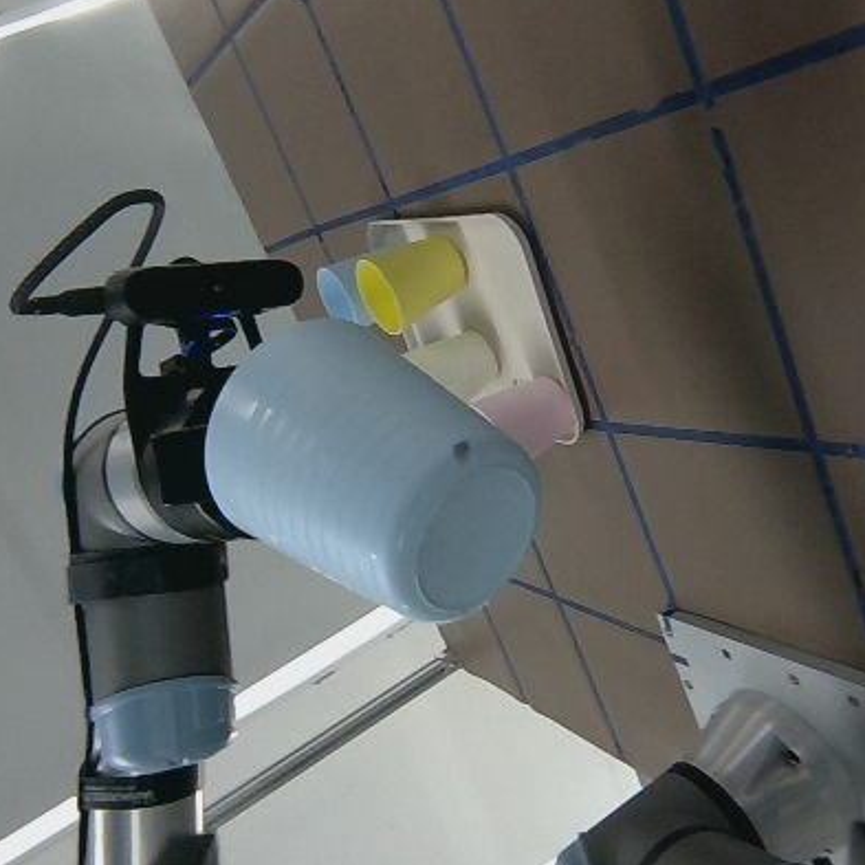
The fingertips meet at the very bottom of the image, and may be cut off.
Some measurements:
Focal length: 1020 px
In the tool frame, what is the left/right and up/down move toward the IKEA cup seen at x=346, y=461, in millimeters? left: 47 millimeters and up: 45 millimeters
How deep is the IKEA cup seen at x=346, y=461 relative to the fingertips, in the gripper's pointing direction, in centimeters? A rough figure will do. 18 centimeters
